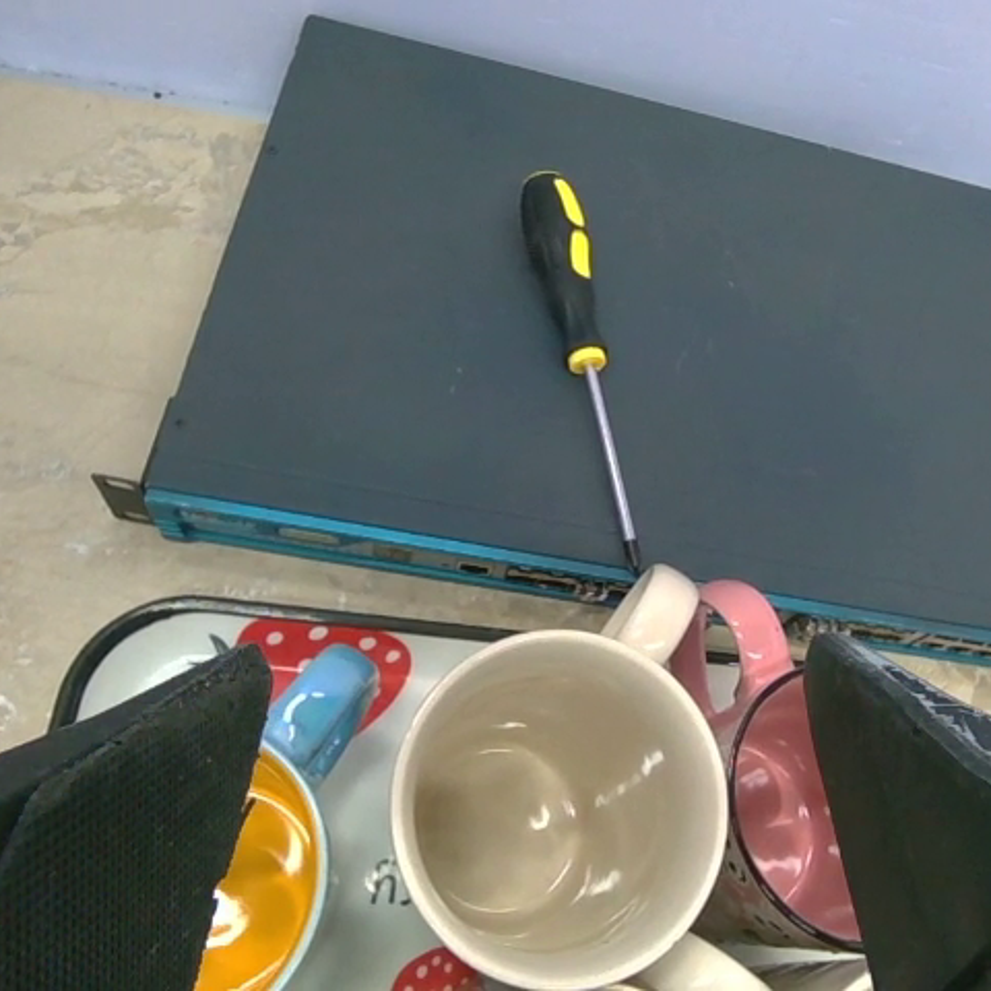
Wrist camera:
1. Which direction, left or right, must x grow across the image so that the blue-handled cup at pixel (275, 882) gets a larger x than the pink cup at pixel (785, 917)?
Left.
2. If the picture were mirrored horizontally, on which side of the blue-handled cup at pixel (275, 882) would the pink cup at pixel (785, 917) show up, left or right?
Left.
